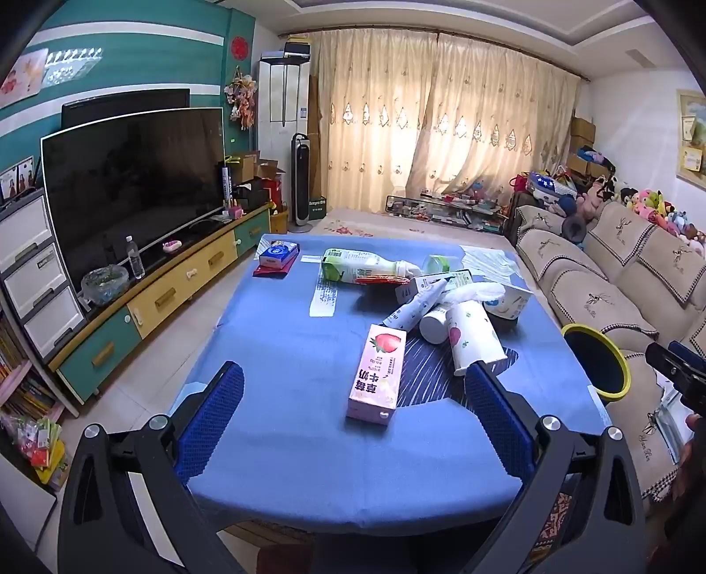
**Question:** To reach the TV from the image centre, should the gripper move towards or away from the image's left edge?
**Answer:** towards

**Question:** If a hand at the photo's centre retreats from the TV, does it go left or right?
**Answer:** right

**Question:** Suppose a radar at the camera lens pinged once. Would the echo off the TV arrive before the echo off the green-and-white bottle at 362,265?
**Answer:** no

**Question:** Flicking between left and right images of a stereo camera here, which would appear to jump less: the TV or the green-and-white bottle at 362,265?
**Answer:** the TV

